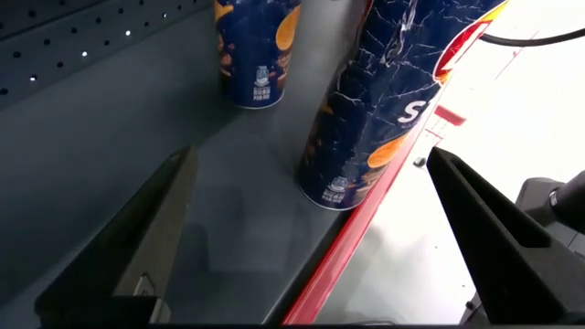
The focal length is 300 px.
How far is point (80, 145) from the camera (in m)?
0.255
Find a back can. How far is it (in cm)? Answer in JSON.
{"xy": [417, 33], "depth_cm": 13.7}
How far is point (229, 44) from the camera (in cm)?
24.3
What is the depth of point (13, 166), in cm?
23.6
